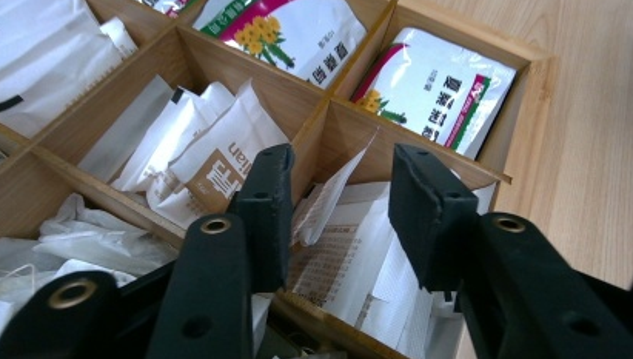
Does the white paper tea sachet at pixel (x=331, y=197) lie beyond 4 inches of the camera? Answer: Yes.
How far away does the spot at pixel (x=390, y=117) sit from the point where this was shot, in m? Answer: About 0.148 meters.
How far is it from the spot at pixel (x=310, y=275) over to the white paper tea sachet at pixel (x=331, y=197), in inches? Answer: About 1.2 inches.
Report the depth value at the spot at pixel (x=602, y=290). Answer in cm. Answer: About 6.1 centimeters.
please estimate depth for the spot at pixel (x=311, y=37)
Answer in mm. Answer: About 157 millimeters.
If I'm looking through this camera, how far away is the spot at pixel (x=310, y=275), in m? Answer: About 0.127 meters.
